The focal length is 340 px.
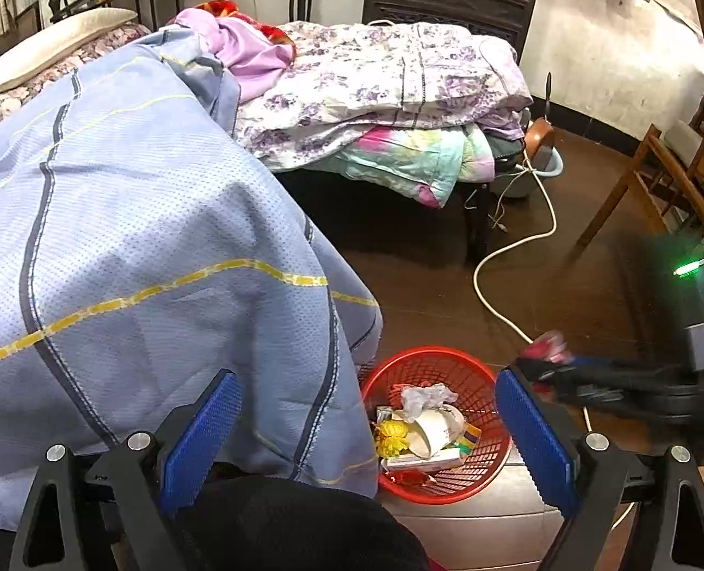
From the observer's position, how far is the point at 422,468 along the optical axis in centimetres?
40.6

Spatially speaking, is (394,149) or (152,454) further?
(394,149)

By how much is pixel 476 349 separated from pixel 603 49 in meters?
1.531

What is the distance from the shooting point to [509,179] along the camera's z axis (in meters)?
0.776

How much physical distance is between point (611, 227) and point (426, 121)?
87.5cm

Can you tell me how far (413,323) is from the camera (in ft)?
2.157

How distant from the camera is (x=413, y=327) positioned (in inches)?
25.67

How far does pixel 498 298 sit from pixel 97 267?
2.404 feet

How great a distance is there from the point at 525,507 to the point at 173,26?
1.171 metres

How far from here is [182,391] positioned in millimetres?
175

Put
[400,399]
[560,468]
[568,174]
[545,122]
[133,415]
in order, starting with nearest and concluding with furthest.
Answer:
[560,468], [133,415], [400,399], [545,122], [568,174]

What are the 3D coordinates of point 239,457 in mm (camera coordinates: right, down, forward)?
(-102, 153, 258)

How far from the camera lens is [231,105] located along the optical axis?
1.515 ft

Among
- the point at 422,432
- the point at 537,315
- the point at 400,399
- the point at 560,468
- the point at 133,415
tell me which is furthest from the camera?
the point at 537,315

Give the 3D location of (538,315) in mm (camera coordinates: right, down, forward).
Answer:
(422, 70, 677)

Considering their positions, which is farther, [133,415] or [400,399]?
[400,399]

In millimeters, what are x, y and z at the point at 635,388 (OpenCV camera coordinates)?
(134, 51, 112)

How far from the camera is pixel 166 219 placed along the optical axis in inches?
4.52

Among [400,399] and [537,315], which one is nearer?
[400,399]

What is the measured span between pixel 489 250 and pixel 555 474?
787 millimetres

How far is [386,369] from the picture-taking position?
0.420m

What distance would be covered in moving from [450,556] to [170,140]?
64.1 centimetres

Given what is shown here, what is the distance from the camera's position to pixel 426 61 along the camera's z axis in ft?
1.532
